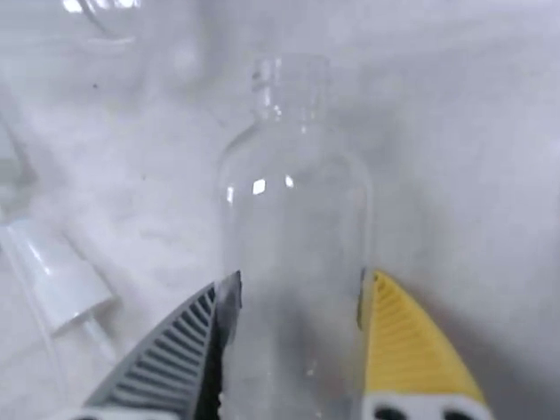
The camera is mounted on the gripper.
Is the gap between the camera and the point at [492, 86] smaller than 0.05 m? No
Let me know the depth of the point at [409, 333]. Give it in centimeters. Maybe 11.4 cm.
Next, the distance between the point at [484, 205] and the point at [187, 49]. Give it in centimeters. The distance is about 10.4 cm.
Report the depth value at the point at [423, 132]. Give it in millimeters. That's 117 mm.
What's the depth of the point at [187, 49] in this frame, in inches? The depth is 5.1 in.
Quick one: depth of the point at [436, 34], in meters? Roughly 0.111 m from the viewpoint.
